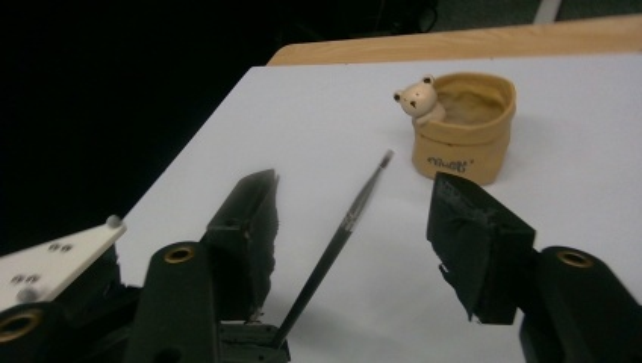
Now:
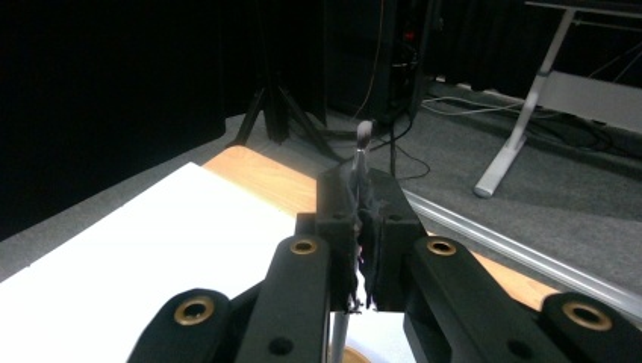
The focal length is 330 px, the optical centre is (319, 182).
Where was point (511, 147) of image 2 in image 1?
out of view
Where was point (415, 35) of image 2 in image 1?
out of view
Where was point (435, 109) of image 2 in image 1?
out of view
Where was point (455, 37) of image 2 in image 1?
out of view
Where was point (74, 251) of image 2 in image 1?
[193, 152]
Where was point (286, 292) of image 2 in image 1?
on the gripper
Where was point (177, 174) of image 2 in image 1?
[246, 79]
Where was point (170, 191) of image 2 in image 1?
[245, 91]
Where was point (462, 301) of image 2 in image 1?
on the gripper
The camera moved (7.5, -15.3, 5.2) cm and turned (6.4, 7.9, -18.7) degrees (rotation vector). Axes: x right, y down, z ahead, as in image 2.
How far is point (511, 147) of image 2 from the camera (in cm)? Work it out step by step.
Same point in image 1: out of view, so can't triangulate
Depth ≈ 149.2 cm
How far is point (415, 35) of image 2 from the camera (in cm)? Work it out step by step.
Same point in image 1: out of view, so can't triangulate
Depth ≈ 150.8 cm
